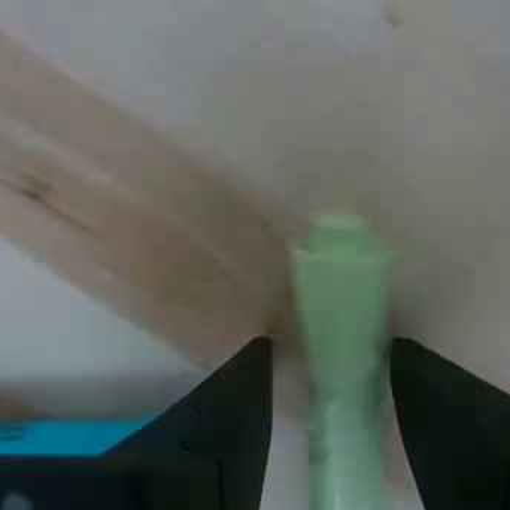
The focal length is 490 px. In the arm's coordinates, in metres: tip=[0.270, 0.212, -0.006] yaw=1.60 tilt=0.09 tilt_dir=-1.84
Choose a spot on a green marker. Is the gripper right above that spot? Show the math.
Green marker: pixel (337, 321)
Going straight down, the gripper lands at: (336, 353)
Offset right in the picture ≈ 0.000 m
Offset up in the picture ≈ 0.009 m
Picture right, in the arm's axes = (cos(yaw), sin(yaw)) = (cos(1.60), sin(1.60)) = (-0.029, 1.000)
Picture up, in the arm's axes = (-sin(yaw), cos(yaw)) = (-1.000, -0.029)
Move = offset right × picture right + offset up × picture up = 0.000 × (-0.029, 1.000) + 0.009 × (-1.000, -0.029) = (-0.009, 0.000) m
New position = tip + move = (0.270, 0.212) + (-0.009, 0.000) = (0.261, 0.212) m
Distance to move = √((-0.009)² + 0.000²) = 0.009 m
Lined up (within 0.02 m)? 0.009 < 0.02, so yes
